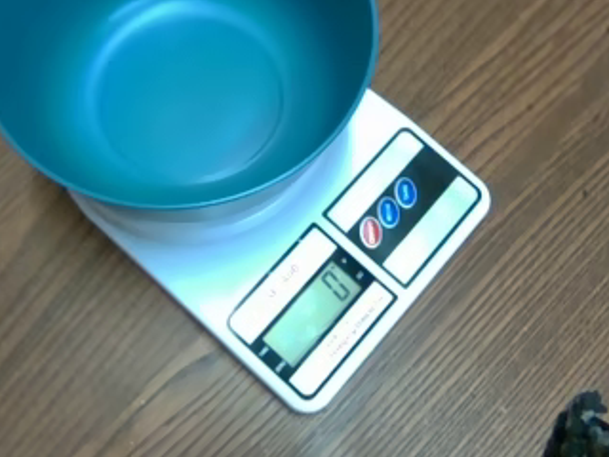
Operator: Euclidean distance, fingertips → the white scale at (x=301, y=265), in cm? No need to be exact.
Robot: 21 cm.
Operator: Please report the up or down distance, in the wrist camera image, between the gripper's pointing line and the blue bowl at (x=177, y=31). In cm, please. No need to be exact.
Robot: Up: 2 cm.
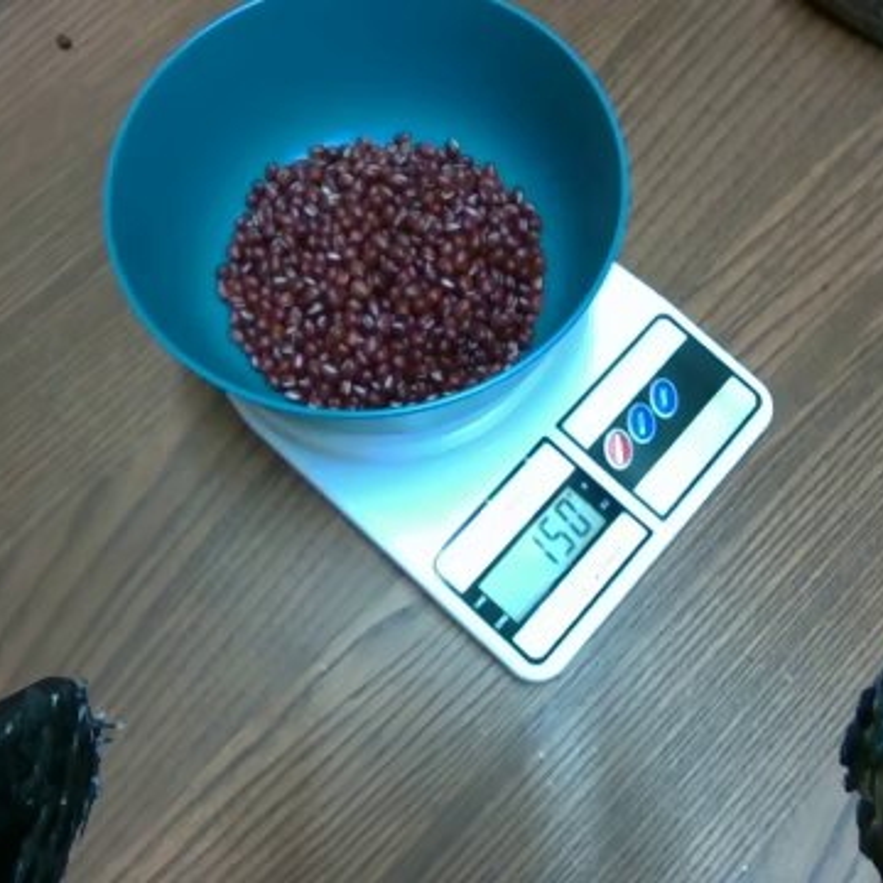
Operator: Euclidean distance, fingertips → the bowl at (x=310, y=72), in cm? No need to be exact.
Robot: 28 cm.
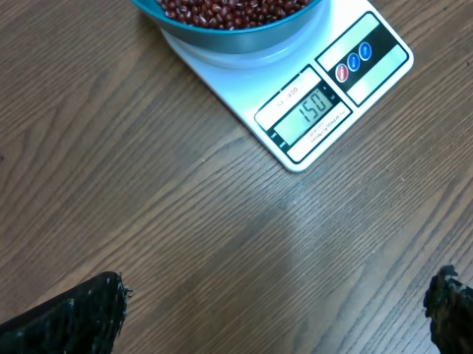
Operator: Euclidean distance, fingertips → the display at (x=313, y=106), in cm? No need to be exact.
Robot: 20 cm.
